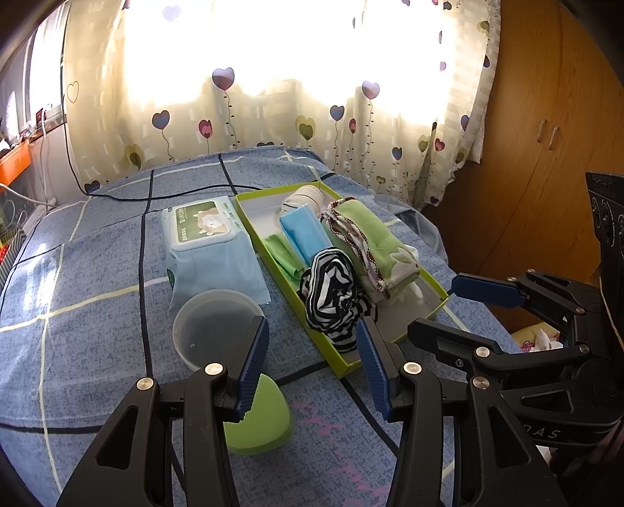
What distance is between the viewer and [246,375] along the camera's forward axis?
0.076m

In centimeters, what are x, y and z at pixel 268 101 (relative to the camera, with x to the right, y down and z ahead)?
(-10.1, -39.2, 48.9)

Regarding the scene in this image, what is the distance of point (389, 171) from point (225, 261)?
0.748m

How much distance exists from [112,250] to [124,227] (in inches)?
1.72

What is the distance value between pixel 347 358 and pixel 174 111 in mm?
582

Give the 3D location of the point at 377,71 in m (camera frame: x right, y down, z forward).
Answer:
(0.204, -0.573, 0.535)

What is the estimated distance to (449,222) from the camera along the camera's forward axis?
2.998 feet

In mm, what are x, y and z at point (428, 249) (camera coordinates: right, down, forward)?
(189, -20, 350)

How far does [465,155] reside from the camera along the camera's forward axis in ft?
2.359

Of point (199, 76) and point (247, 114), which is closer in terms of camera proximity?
point (199, 76)

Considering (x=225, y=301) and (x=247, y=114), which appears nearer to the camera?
(x=225, y=301)

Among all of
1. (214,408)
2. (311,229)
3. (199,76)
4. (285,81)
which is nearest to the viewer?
(214,408)

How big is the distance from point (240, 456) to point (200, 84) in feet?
2.163

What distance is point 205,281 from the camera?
19.4 centimetres

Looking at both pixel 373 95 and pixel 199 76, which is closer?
pixel 199 76

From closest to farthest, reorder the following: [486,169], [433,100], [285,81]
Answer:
[285,81]
[433,100]
[486,169]

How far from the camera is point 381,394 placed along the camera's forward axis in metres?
0.071

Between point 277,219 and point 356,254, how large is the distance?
168 mm

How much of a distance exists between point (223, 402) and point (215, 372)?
12mm

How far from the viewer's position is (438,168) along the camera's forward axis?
0.788 metres

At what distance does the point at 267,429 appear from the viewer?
0.110 m

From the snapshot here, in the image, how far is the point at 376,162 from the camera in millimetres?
772

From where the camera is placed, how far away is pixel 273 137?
1.867 ft
